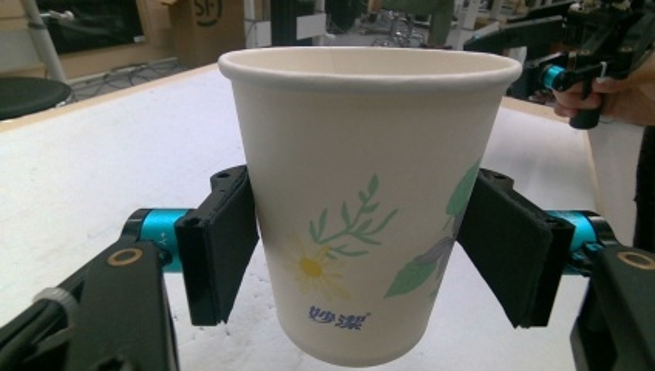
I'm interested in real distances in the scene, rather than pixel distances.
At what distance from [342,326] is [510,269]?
0.043 metres

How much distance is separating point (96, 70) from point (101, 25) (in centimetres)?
30.2

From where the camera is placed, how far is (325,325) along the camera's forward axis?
0.285 feet

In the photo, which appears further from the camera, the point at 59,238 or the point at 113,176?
the point at 113,176

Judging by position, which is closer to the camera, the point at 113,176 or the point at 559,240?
the point at 559,240

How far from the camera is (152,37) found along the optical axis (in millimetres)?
2529

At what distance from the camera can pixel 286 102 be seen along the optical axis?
6.1cm

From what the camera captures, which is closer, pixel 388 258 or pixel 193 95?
pixel 388 258

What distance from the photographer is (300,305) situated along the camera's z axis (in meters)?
0.088

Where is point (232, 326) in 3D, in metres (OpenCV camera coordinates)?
(-0.050, 0.074, 0.174)

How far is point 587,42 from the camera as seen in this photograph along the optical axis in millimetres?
255

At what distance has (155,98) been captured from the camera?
410mm

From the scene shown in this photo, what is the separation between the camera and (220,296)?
0.075 meters

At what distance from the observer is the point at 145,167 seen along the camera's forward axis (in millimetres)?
286

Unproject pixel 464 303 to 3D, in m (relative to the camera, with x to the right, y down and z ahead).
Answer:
(0.080, 0.070, 0.196)

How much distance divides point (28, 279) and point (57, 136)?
18.6 cm

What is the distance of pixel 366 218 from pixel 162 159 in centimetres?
27.9

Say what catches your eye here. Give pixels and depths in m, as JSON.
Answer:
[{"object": "paper cup", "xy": [369, 198], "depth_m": 0.067}]
